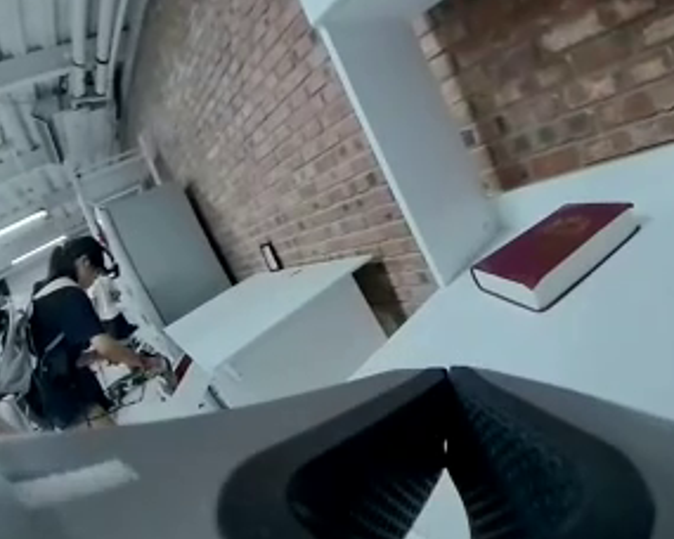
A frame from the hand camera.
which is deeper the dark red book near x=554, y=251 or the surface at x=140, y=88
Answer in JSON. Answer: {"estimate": "surface at x=140, y=88"}
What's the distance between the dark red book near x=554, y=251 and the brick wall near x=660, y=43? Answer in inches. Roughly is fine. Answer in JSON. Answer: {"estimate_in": 16}
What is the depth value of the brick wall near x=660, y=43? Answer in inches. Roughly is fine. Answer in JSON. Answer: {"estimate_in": 13}
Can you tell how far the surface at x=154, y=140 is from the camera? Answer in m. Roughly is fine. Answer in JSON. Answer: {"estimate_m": 2.58}
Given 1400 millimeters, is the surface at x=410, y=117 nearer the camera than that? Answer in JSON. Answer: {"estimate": true}
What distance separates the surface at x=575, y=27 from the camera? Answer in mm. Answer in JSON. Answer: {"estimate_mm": 428}
